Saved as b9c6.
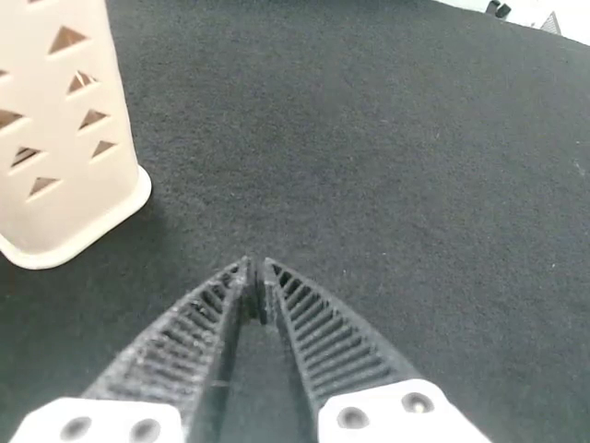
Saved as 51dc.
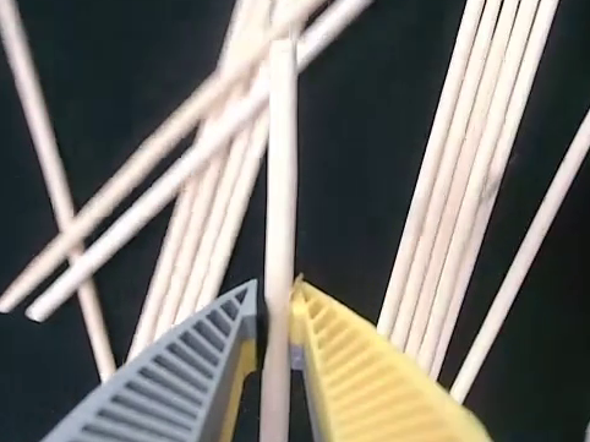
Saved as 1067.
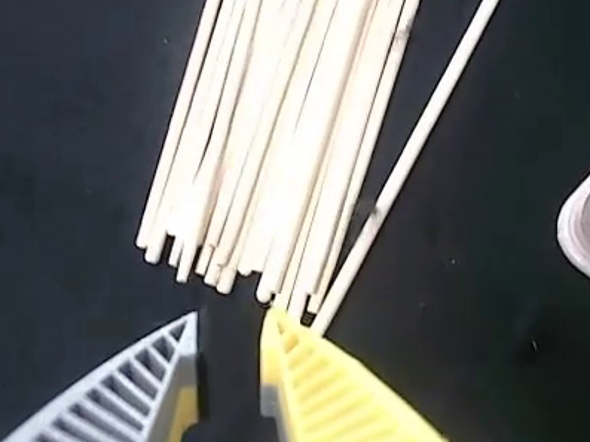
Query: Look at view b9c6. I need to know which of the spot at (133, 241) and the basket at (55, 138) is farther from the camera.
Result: Of the two, the spot at (133, 241) and the basket at (55, 138), the farther is the spot at (133, 241).
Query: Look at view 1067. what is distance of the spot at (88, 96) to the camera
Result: The camera's distance to the spot at (88, 96) comes out to 11.5 in.
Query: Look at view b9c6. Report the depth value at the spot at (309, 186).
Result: From the lens, the spot at (309, 186) is about 9.3 in away.
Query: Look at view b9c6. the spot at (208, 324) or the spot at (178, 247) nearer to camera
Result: Looking at the spot at (208, 324) and the spot at (178, 247), the camera sits closer to the spot at (208, 324).
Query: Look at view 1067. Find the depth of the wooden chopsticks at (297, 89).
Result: Judging by eye, the wooden chopsticks at (297, 89) are 11.0 in from the camera.
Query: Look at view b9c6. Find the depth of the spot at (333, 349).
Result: The range from the camera to the spot at (333, 349) is 3.8 in.
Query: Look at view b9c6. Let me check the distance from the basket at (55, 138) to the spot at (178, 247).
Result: The distance of the basket at (55, 138) from the spot at (178, 247) is about 2.9 in.
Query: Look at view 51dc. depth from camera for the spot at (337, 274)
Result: The depth of the spot at (337, 274) is 7.9 in.
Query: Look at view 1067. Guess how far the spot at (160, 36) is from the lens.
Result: The distance from the camera to the spot at (160, 36) is 11.7 in.
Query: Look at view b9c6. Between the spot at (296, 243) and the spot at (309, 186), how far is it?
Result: Measured point to point, the spot at (309, 186) and the spot at (296, 243) are 1.6 in apart.
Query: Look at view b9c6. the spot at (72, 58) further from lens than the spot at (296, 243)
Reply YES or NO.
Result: NO
